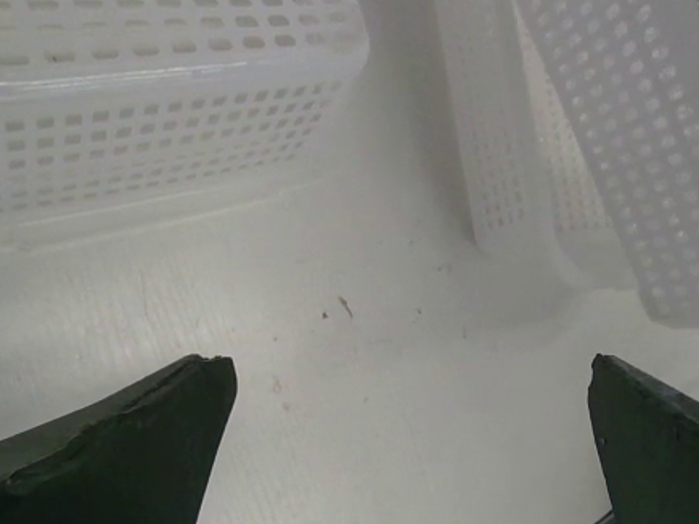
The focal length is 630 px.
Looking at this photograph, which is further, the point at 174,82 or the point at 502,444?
the point at 502,444

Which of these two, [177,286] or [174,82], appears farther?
[177,286]

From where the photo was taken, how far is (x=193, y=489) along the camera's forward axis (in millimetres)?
132

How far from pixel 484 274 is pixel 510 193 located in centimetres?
7.5

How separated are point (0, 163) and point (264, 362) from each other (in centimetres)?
16.8

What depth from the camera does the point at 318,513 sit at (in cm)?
37.1

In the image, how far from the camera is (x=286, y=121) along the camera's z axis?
0.339 metres

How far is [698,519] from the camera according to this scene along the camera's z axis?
0.086m

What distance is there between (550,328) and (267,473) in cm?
25.3

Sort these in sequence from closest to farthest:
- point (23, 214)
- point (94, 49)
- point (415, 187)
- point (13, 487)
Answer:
1. point (13, 487)
2. point (94, 49)
3. point (23, 214)
4. point (415, 187)

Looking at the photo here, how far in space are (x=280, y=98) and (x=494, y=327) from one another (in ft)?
0.786

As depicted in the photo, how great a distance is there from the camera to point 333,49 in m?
0.305

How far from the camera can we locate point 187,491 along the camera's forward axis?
0.420 feet

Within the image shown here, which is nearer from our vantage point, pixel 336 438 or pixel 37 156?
pixel 37 156

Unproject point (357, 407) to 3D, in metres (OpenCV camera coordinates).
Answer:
(0.005, 0.092, 0.394)

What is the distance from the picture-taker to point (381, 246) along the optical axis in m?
0.422

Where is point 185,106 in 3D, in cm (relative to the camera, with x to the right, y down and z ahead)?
(-7.1, -6.8, 28.7)

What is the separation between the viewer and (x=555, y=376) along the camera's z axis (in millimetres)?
484

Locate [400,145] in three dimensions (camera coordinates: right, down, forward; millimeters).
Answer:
(37, -81, 443)

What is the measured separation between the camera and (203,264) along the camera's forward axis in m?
0.361

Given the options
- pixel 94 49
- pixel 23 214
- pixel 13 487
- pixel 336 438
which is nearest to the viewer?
pixel 13 487

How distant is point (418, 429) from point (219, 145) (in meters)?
0.221

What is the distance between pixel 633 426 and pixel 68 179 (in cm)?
27.1
